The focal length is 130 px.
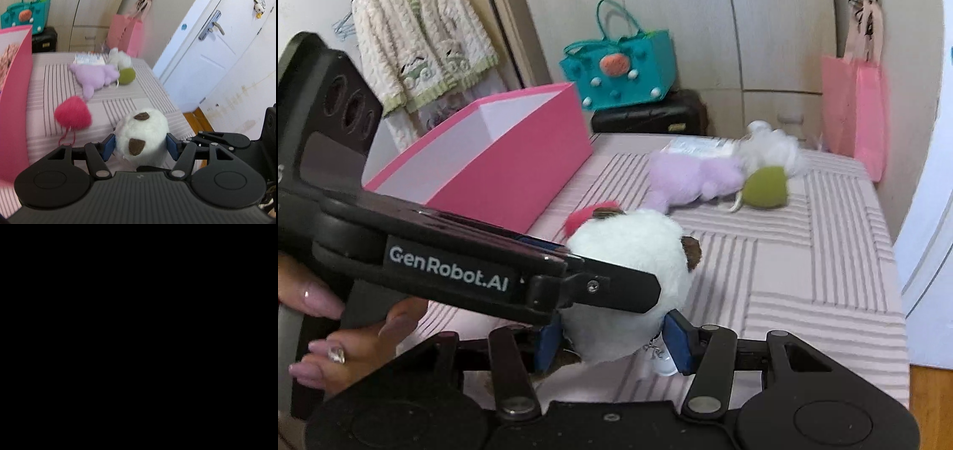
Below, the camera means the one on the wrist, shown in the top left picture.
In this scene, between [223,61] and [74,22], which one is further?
[223,61]

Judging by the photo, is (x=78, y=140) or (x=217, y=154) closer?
(x=217, y=154)

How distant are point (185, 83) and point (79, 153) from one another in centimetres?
95.6

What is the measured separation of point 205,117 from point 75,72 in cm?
155.1

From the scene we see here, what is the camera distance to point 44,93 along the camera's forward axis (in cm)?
21.0

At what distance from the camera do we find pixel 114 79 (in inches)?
11.73

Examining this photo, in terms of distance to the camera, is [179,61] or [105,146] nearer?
[105,146]

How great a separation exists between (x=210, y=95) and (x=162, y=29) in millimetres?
1091

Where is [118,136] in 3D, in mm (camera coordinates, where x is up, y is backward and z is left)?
(-34, -140, 23)

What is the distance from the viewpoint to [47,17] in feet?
1.725

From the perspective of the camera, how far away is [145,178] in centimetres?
5.5

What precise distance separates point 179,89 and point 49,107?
933 millimetres

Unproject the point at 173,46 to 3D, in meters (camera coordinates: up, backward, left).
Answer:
(0.303, -0.591, -0.174)

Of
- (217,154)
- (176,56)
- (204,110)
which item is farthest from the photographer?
(204,110)

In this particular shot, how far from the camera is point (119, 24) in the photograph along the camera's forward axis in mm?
732

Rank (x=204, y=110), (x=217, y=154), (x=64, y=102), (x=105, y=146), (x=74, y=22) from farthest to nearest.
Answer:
(x=204, y=110) > (x=74, y=22) > (x=64, y=102) > (x=105, y=146) > (x=217, y=154)

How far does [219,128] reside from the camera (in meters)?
1.296

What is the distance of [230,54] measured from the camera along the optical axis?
0.831 m

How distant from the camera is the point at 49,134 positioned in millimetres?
173

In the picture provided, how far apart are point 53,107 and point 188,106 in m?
1.337

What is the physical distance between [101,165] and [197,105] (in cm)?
161.7

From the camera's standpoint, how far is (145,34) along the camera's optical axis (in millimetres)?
675

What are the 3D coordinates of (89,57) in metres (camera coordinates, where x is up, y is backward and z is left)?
(0.128, -0.308, 0.133)
